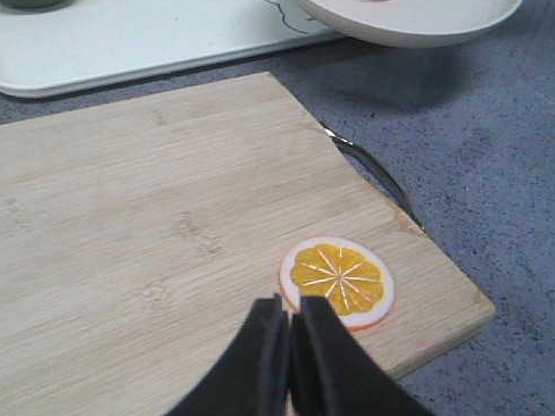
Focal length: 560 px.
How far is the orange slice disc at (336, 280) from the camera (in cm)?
28.5
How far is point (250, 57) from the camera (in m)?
0.462
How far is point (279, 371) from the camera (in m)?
0.100
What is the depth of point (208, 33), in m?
0.476
